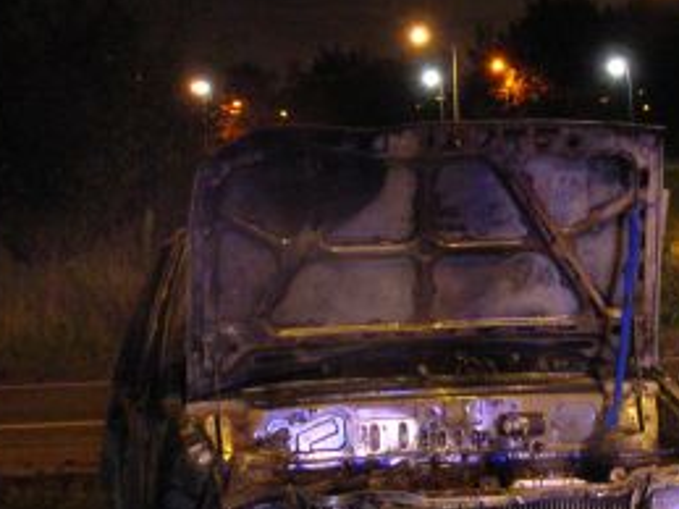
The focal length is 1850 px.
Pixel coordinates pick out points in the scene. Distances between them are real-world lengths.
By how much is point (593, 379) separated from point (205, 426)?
4.83ft

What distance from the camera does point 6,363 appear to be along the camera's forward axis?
21.0 metres

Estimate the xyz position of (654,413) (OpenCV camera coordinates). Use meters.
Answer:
(1.20, 0.60, 6.96)

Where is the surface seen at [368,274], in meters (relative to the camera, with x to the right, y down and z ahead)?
(0.12, 0.08, 7.45)

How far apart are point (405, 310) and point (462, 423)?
0.91 meters

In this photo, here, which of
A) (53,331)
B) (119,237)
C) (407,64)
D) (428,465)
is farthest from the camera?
(407,64)

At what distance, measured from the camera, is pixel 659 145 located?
7344mm

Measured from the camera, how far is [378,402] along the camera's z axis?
6.71m

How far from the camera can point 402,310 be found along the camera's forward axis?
24.7ft

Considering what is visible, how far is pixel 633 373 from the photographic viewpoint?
7.14m

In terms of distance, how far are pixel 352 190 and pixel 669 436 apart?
1570mm

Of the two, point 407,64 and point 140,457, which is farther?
point 407,64

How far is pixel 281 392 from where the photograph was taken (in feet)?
22.7

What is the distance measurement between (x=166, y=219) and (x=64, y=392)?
13883mm

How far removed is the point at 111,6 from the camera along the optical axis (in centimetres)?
3319

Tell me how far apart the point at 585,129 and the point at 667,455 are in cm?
137

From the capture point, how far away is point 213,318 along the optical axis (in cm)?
714

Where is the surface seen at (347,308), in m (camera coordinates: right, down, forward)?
(0.03, 0.22, 7.44)

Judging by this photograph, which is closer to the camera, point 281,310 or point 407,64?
point 281,310

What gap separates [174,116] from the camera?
33421mm

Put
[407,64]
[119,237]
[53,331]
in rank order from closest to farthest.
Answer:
1. [53,331]
2. [119,237]
3. [407,64]

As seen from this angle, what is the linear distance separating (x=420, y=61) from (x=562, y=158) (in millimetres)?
41496
